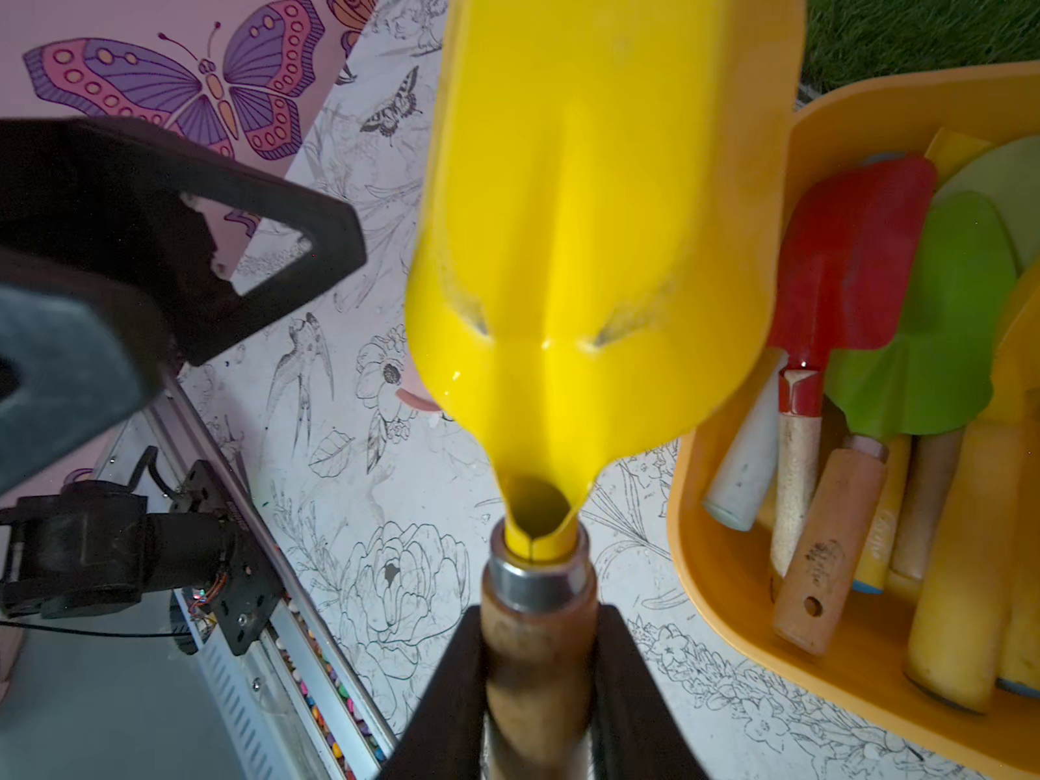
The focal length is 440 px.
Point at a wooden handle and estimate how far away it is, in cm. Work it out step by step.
Position in the image: (818, 580)
Endpoints: (795, 644), (864, 453)
Size in the image = sqrt((864 - 795)^2 + (644 - 453)^2) = 203 px
Physical size: about 7.9 cm
Distance from the camera = focal length * physical size / size in the image = 440 * 7.9 / 203 = 17.1 cm
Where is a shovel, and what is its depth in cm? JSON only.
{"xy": [852, 234], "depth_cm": 20.1}
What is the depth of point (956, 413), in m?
0.186
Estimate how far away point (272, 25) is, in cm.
54.0
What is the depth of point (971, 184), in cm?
19.8
